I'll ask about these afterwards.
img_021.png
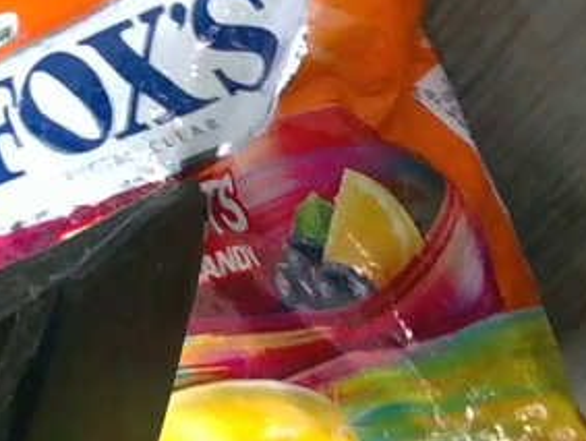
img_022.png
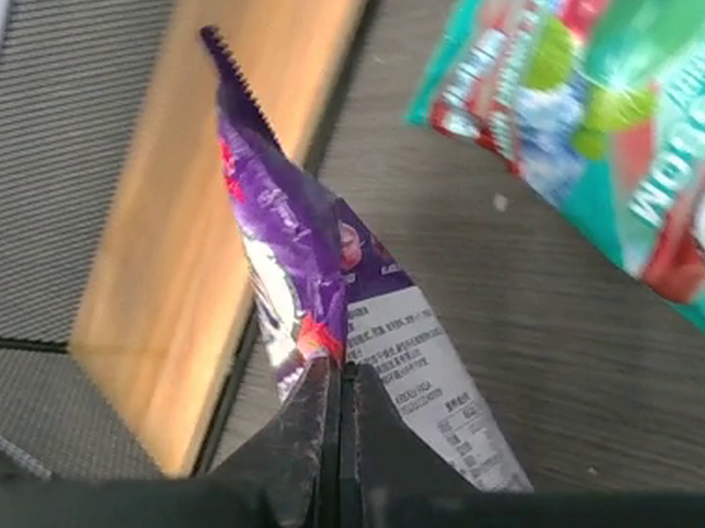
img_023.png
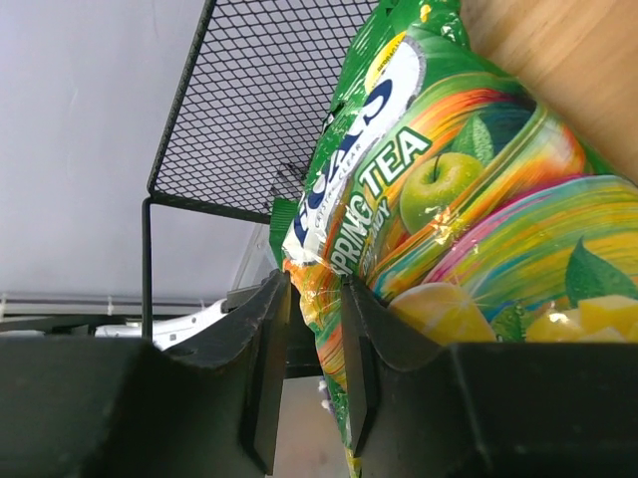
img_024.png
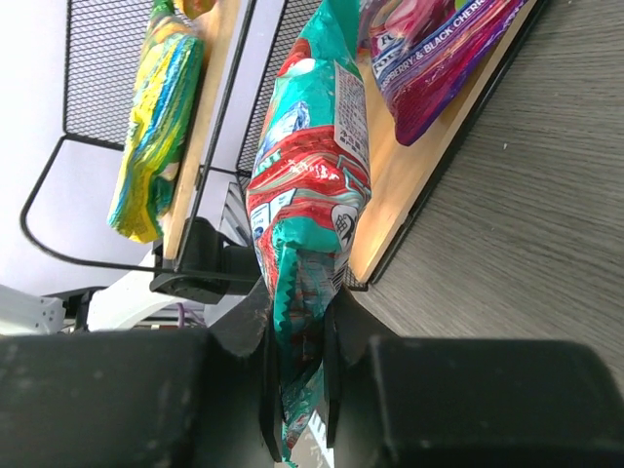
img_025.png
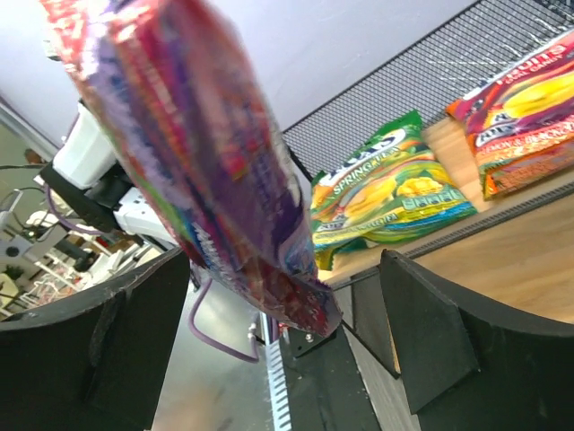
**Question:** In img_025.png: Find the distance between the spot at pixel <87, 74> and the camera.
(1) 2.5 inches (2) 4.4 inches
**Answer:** (1) 2.5 inches

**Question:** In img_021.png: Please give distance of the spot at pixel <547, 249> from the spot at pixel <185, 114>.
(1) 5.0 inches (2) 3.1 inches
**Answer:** (2) 3.1 inches

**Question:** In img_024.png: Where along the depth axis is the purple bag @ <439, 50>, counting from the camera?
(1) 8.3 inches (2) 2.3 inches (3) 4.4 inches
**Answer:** (1) 8.3 inches

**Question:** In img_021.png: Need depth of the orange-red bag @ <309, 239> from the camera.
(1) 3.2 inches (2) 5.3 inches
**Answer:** (2) 5.3 inches

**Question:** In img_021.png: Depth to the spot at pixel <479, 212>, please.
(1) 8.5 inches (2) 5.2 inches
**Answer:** (2) 5.2 inches

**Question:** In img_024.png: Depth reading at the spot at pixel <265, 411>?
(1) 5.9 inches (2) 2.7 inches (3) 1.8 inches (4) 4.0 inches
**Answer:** (2) 2.7 inches

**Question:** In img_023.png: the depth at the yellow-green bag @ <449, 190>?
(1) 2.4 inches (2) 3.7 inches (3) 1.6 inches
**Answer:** (2) 3.7 inches

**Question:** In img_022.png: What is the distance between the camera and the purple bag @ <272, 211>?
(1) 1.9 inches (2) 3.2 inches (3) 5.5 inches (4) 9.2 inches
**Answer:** (3) 5.5 inches

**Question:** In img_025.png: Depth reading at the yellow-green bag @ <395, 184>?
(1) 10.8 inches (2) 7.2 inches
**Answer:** (1) 10.8 inches

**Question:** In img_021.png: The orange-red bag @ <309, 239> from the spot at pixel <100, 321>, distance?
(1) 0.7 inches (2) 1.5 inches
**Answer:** (2) 1.5 inches

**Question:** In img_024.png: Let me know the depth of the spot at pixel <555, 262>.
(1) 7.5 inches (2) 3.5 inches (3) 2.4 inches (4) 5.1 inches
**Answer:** (1) 7.5 inches

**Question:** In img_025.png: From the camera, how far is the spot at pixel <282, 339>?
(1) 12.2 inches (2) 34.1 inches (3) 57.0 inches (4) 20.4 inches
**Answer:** (4) 20.4 inches

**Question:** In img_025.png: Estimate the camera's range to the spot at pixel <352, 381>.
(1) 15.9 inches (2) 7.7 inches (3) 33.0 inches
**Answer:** (1) 15.9 inches

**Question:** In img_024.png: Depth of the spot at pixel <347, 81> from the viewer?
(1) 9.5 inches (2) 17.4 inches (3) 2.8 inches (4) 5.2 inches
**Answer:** (4) 5.2 inches

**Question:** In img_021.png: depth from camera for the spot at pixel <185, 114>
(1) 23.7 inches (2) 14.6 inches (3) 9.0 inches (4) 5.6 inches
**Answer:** (4) 5.6 inches

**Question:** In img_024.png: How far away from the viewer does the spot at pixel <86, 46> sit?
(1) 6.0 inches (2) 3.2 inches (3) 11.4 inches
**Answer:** (3) 11.4 inches

